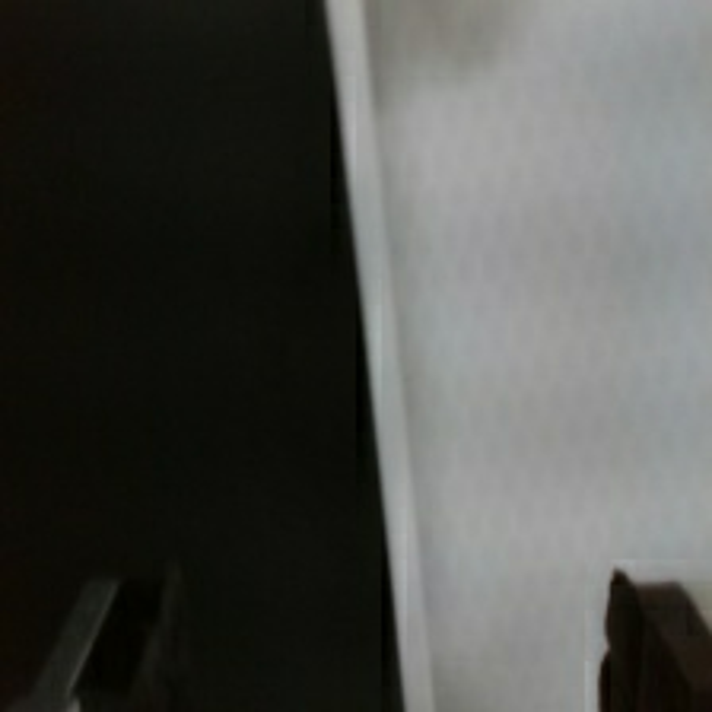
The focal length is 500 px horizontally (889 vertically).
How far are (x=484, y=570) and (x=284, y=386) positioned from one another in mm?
63

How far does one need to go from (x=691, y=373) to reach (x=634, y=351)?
16mm

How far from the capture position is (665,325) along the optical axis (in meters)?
0.133

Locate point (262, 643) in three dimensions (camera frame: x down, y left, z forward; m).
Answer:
(0.049, 0.029, 0.148)

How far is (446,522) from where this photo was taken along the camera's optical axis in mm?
141

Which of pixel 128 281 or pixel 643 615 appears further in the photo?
pixel 128 281

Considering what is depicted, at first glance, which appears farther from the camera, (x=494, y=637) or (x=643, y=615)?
(x=494, y=637)

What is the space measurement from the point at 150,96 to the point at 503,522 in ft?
0.375

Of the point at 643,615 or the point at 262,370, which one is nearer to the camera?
the point at 643,615

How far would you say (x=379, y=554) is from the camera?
143mm

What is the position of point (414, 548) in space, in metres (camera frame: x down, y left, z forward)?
(0.032, -0.015, 0.142)

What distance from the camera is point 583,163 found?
0.129m

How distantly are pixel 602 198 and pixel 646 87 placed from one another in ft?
0.060

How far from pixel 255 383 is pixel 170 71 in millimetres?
50

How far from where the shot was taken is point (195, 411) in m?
0.140

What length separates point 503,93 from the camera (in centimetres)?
12.7

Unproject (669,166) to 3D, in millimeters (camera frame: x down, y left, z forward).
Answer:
(-26, -78, 128)

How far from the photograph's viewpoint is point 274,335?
5.39 inches

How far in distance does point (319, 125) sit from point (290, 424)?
0.152 feet

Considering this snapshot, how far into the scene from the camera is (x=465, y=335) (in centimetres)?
13.4

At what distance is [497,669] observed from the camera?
14.5 cm
